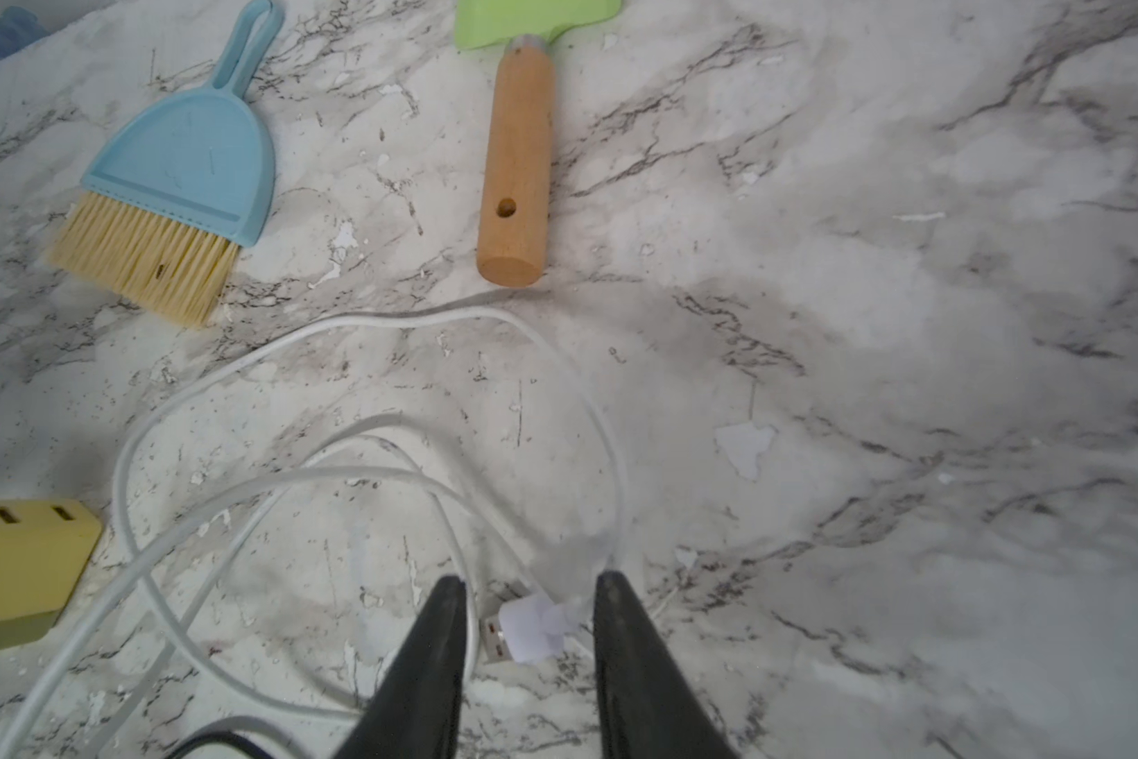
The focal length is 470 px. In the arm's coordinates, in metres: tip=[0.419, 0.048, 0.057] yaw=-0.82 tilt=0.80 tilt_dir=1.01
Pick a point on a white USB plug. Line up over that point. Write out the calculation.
White USB plug: pixel (527, 630)
Going straight down, the gripper lands at: (561, 570)
Offset right in the picture ~ -0.009 m
Offset up in the picture ~ -0.014 m
Picture right, in the arm's axes = (cos(yaw), sin(yaw)) = (cos(-0.82), sin(-0.82)) = (0.682, -0.731)
Picture up, in the arm's axes = (-sin(yaw), cos(yaw)) = (0.731, 0.682)
Move = offset right * picture right + offset up * picture up = -0.009 * (0.682, -0.731) + (-0.014) * (0.731, 0.682) = (-0.016, -0.003) m
Target = tip + move = (0.419, 0.048) + (-0.016, -0.003) = (0.403, 0.045) m
Length of the move = sqrt((-0.016)**2 + (-0.003)**2) = 0.016 m
Already lined up (within 0.02 m)? 0.016 < 0.02, so yes
